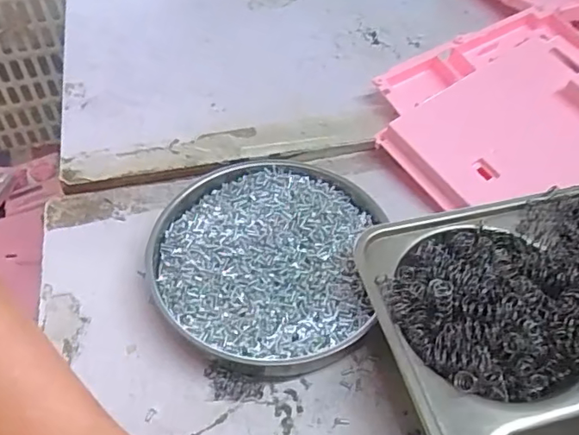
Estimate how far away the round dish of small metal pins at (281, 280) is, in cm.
31.7
